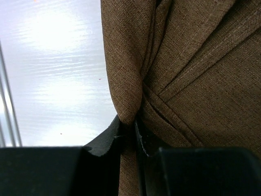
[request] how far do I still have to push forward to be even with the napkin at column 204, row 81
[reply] 0.2in
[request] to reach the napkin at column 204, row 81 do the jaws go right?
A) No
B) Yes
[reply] B
